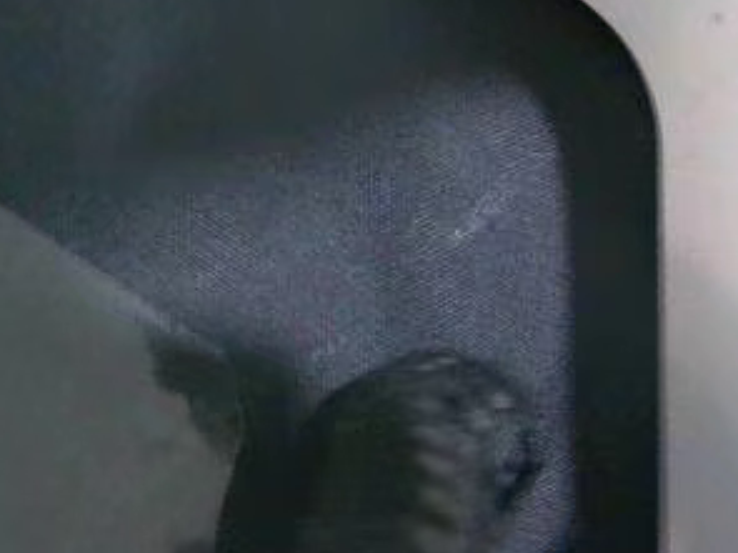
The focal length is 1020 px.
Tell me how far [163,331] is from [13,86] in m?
0.029

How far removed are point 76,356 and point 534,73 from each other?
2.16 inches

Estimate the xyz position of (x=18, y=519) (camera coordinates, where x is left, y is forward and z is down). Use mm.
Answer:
(33, 101, 23)

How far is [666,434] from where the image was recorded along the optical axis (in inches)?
3.71

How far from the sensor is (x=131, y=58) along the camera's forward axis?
0.366 feet

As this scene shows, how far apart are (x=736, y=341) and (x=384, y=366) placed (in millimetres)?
36

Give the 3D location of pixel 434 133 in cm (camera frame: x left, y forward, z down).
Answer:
(-0.7, 10.9, -1.5)

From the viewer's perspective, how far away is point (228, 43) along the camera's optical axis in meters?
0.112

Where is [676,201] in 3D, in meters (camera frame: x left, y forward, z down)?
(-0.031, 0.100, -0.008)

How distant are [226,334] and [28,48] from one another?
0.115 ft

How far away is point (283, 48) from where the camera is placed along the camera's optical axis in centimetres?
11.2

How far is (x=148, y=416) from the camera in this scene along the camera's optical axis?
103 mm

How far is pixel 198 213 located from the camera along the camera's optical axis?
0.353 feet

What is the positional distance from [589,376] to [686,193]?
21 millimetres

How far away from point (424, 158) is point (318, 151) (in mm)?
11

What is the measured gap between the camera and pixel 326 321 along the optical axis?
0.105m

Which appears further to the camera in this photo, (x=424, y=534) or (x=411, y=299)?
(x=411, y=299)

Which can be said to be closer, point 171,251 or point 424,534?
point 424,534

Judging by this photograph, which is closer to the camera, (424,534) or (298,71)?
(424,534)

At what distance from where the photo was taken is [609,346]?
0.103m

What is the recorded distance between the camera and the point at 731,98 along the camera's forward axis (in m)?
0.091
